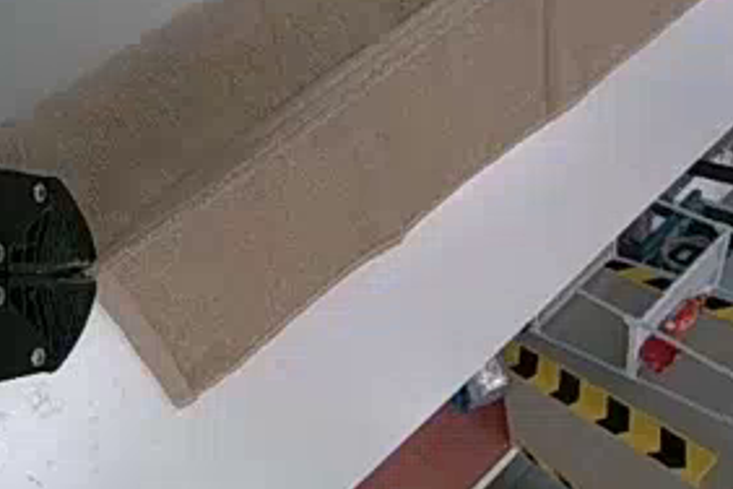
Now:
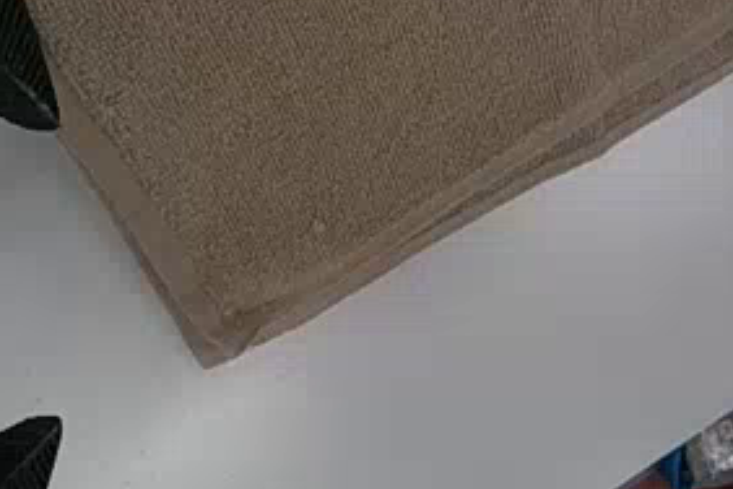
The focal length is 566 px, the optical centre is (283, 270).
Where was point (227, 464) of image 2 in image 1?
[203, 444]
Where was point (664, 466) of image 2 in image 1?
[453, 398]
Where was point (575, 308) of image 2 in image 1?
[401, 316]
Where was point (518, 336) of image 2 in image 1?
[370, 338]
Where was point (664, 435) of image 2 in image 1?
[451, 383]
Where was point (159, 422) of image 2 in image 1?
[164, 425]
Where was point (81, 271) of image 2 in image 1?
[124, 338]
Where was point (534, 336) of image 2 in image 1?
[379, 336]
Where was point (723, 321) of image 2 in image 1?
[480, 311]
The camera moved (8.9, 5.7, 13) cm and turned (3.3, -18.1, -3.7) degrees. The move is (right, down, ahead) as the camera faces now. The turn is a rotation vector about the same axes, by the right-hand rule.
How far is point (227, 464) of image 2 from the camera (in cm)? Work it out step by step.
Match in image 1: (203, 444)
Lens distortion: small
Corrected for the turn = (203, 444) rotated by (-3.3, 18.1, 3.7) degrees = (371, 481)
Shift in x = 371 - 227 = 144 px
Pixels from centre = 371 - 283 = 88 px
Depth = (focal length · move right - pixels from centre · move ahead) / shift = (566 · 8.9 - 88 · 13) / 144 = (5037.4 - 1144) / 144 = 3893.4 / 144 = 27.0 cm
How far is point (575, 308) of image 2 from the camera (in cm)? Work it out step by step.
Match in image 1: (401, 316)
Lens distortion: small
Corrected for the turn = (401, 316) rotated by (-3.3, 18.1, 3.7) degrees = (605, 372)
Shift in y = 372 - 308 = 64 px
Pixels from centre = 372 - 270 = 102 px
Depth = (focal length · move down - pixels from centre · move ahead) / shift = (566 · 5.7 - 102 · 13) / 64 = (3226.2 - 1326) / 64 = 1900.2 / 64 = 29.7 cm
